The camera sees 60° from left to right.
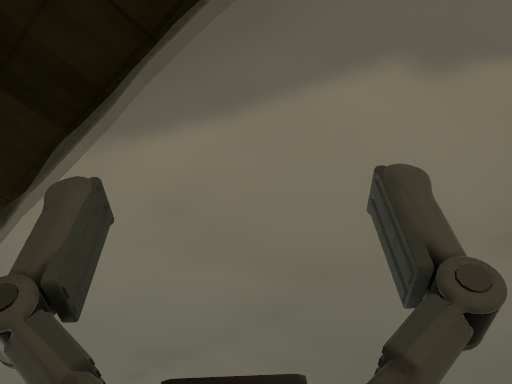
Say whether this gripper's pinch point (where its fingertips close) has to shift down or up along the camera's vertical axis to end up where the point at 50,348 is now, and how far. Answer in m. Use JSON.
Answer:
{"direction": "down", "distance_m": 0.028}

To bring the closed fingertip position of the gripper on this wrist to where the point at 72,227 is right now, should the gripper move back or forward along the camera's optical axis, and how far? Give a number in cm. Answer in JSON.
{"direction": "back", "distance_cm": 1.9}

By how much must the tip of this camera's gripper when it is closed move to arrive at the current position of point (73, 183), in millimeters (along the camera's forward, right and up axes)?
(-10, -41, 2)

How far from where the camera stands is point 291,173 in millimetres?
225

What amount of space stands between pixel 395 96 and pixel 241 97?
0.216ft

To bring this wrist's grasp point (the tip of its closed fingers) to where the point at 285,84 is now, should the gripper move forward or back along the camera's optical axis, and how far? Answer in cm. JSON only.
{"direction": "forward", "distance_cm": 6.8}

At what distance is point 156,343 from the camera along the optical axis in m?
0.374

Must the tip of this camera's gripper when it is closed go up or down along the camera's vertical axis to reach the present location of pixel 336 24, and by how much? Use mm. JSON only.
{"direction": "up", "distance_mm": 64}

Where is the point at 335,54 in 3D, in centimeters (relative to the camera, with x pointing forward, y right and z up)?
(17.8, 3.2, 5.5)

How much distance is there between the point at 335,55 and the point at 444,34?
4.2 cm

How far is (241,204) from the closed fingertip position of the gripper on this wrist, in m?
0.125

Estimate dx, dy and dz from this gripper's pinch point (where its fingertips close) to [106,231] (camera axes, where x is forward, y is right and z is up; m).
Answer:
(-0.004, -0.035, -0.011)

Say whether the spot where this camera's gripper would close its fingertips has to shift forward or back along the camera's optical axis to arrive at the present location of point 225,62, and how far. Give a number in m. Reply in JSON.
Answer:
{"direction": "forward", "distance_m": 0.066}

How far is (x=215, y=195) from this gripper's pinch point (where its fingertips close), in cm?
12.3

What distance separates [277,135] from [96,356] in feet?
0.985

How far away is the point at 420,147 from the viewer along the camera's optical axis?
0.683 ft

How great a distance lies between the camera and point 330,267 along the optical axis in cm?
27.8

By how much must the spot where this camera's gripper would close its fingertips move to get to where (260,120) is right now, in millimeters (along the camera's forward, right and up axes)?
(82, 7, 32)

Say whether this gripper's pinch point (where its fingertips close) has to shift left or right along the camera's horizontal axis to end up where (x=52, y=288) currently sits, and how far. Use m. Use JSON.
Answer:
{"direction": "left", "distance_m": 0.037}

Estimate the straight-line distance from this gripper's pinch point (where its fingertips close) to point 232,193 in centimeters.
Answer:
11.9
